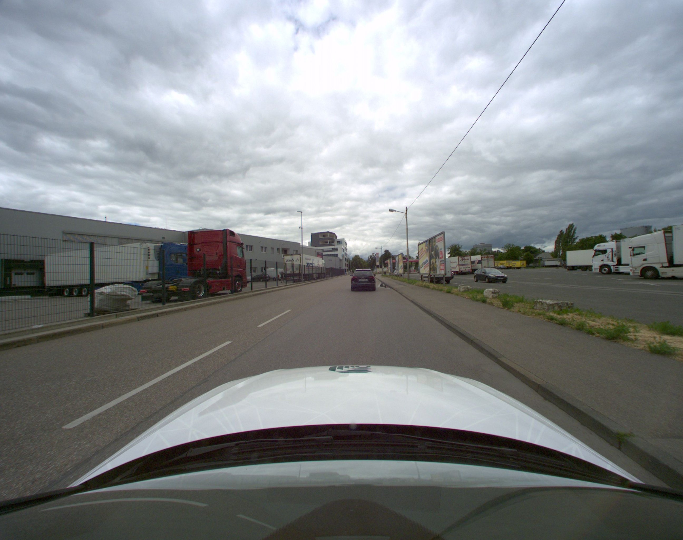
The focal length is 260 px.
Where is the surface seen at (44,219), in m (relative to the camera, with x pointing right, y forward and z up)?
(-37.81, 31.98, 6.03)

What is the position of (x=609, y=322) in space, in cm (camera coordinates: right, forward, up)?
(545, 529, -110)

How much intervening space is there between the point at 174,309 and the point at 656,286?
87.8 feet

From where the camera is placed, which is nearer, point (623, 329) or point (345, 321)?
point (623, 329)

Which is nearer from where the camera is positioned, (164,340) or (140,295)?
(164,340)

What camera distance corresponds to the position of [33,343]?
5.36m

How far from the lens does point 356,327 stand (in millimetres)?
6675

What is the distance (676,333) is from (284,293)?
16.2 m

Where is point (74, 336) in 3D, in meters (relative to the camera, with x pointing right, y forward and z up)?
(-6.47, 6.09, -1.59)

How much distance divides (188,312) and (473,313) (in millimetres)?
9901

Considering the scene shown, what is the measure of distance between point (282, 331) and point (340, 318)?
2125 mm

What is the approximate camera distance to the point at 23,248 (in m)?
30.4

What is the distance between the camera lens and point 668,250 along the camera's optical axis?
20.5m

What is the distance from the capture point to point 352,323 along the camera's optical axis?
7.25m

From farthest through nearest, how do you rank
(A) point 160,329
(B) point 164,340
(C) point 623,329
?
1. (A) point 160,329
2. (B) point 164,340
3. (C) point 623,329

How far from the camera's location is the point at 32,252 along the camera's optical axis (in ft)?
102

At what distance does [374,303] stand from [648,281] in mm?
22119

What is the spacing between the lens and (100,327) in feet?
22.2

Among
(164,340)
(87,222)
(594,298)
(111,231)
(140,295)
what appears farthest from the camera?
(111,231)

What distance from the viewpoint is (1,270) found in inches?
1137

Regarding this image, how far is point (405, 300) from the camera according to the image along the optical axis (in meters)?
12.2

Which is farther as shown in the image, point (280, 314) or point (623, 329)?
point (280, 314)

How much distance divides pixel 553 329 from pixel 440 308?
3.84 m
